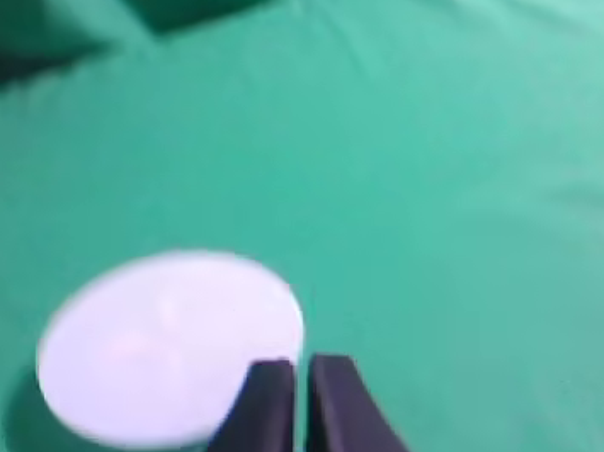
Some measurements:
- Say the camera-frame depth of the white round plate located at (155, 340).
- 38.1 cm
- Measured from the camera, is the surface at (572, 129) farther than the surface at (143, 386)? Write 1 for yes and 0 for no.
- 1
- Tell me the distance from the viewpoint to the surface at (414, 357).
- 34.6 cm
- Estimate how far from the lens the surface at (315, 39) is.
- 63.3 cm
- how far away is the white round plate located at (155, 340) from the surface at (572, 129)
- 24.8 cm
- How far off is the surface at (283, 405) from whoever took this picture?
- 10.0 cm
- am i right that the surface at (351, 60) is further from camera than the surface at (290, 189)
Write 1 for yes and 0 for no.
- 1
